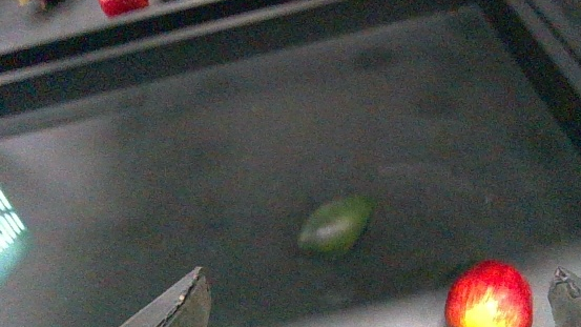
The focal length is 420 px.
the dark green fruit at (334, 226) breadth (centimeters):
6.0
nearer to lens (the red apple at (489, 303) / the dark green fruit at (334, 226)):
red apple
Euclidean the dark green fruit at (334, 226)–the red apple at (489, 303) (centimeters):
17.6
